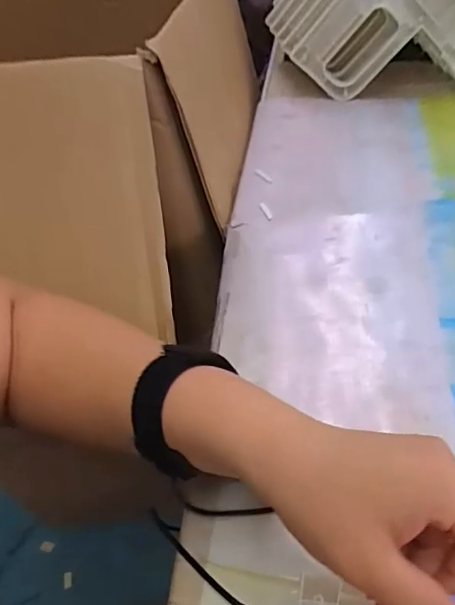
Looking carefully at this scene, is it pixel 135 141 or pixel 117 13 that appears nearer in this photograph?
pixel 135 141

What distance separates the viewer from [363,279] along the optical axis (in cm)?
43.3

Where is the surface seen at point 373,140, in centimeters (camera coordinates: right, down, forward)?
(17.1, -17.5, 60.0)

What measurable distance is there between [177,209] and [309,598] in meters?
0.378

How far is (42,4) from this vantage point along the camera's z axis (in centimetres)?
82.1

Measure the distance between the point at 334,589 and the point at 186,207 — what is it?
0.376 meters

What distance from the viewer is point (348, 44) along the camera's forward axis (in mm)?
668

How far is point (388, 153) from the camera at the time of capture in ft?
1.900

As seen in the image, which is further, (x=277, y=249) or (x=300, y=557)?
(x=277, y=249)

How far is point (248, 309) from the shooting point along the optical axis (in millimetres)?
432

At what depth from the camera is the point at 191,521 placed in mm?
299

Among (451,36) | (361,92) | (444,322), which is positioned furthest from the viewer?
(361,92)

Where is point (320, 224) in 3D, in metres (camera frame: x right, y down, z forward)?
(0.094, -0.069, 0.502)

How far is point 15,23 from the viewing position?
82.6cm

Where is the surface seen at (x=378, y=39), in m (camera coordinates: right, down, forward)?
(0.191, -0.303, 0.665)

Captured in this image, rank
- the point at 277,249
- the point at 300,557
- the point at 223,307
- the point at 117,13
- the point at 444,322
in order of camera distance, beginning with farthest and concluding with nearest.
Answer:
the point at 117,13
the point at 277,249
the point at 223,307
the point at 444,322
the point at 300,557

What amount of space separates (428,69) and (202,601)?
0.732 meters

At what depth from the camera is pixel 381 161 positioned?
0.567 metres

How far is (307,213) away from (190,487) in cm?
30.9

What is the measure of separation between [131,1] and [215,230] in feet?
1.363

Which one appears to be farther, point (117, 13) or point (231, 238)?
point (117, 13)

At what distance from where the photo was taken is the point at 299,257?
1.551 ft

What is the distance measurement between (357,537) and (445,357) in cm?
22.5
